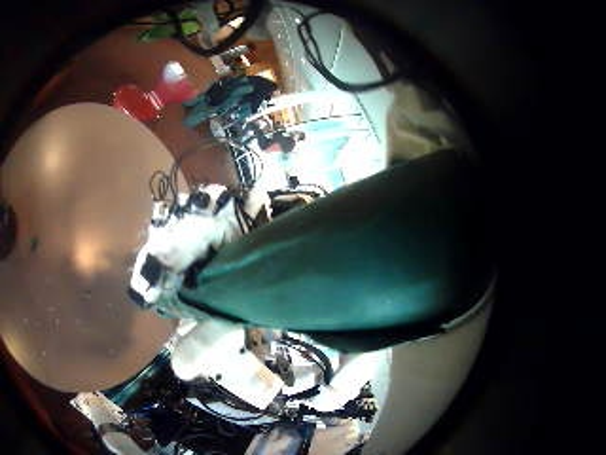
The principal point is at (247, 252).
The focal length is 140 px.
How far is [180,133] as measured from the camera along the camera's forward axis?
148.2 cm

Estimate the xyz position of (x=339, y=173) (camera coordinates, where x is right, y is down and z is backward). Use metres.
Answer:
(2.504, -2.102, -3.006)

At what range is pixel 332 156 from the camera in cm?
284.9

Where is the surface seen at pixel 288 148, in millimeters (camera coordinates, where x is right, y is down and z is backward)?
(786, -1890, -2152)

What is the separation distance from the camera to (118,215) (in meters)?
0.313

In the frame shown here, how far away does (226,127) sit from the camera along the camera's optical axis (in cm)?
234.1

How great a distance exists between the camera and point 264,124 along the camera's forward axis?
7.957 feet

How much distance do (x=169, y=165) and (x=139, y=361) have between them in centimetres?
71.6

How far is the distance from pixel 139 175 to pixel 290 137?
2.696m

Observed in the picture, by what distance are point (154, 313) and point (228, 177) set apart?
266.0 cm

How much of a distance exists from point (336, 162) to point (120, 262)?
444.5cm

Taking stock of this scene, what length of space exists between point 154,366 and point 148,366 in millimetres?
25

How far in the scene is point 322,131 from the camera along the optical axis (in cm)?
255.7

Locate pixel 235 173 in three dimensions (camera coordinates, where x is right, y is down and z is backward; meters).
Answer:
(-0.213, -1.724, -2.834)

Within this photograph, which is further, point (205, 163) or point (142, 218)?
point (205, 163)

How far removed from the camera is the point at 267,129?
2.368 m

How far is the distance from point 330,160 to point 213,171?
3.068 m

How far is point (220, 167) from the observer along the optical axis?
229.1cm

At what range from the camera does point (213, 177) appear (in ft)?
6.744
